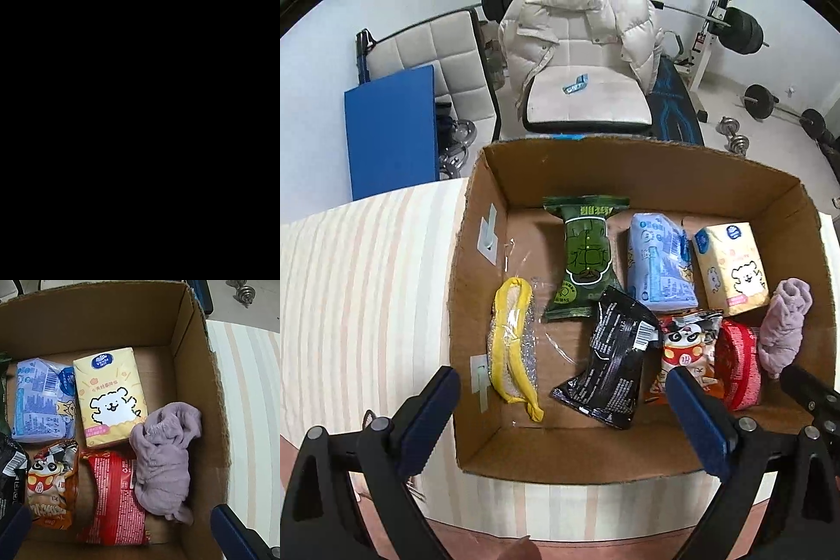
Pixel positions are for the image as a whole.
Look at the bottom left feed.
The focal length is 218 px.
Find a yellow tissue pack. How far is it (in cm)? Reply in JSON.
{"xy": [109, 398], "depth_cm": 19.2}
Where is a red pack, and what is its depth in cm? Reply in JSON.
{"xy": [116, 500], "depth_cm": 18.9}
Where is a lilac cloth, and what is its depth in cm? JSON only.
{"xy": [165, 458], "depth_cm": 16.2}
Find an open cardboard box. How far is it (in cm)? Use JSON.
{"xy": [58, 309], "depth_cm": 17.8}
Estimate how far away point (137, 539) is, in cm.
19.2
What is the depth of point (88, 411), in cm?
19.4
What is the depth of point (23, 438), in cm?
21.3
